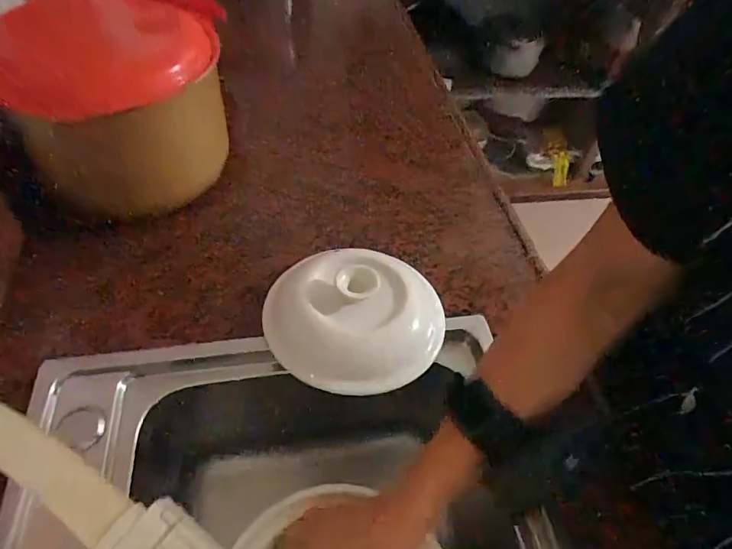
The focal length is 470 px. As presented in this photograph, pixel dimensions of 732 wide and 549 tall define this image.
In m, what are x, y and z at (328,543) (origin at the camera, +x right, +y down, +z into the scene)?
(-0.033, 0.242, 0.422)

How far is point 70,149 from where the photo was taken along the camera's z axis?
1.598ft

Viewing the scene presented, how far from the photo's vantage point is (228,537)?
1.771 ft

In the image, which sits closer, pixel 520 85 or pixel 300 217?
pixel 300 217

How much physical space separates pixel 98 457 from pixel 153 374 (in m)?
0.08

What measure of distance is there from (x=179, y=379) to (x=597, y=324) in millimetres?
363

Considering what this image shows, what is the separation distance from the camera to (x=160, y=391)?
43.4cm

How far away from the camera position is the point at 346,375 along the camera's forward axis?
0.42m

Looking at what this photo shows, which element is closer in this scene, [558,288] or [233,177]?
[558,288]

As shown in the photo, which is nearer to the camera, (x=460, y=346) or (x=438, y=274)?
(x=460, y=346)

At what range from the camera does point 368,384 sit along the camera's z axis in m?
0.42

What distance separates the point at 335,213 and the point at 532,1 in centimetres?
74.9

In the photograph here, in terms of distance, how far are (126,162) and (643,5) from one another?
4.287ft

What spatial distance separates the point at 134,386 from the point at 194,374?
52mm

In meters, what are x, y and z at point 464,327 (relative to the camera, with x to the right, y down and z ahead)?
(0.104, 0.056, 0.494)

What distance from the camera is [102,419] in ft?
1.33

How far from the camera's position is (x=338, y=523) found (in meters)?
0.43

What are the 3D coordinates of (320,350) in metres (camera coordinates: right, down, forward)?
(-0.041, 0.069, 0.424)

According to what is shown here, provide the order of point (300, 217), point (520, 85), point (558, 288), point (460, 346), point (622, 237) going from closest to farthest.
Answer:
point (622, 237), point (558, 288), point (460, 346), point (300, 217), point (520, 85)

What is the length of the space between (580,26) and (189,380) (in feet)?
4.07

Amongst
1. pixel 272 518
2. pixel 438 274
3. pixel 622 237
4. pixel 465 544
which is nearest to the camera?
pixel 622 237

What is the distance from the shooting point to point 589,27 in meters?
1.19

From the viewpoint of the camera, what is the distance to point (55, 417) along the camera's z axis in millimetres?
396
